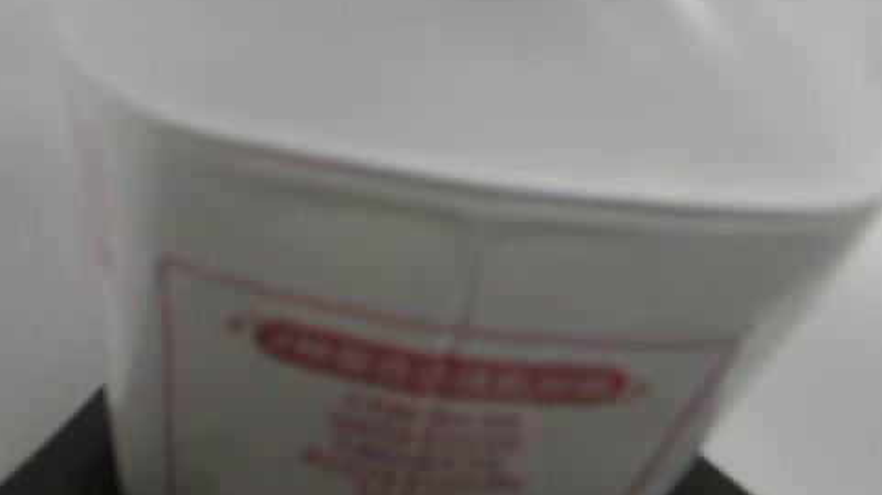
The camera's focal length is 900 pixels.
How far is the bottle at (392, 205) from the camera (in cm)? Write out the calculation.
True span ≈ 15.5 cm
Edge pixels: (89, 207), (881, 203)
Span in the image = sqrt((881 - 89)^2 + (207 - 203)^2) = 792 px
Distance from the camera = focal length * true span / span in the image = 900 * 15.5 / 792 = 17.6 cm
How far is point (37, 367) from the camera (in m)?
0.132
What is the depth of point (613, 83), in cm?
19.1
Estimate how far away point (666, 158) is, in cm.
17.8
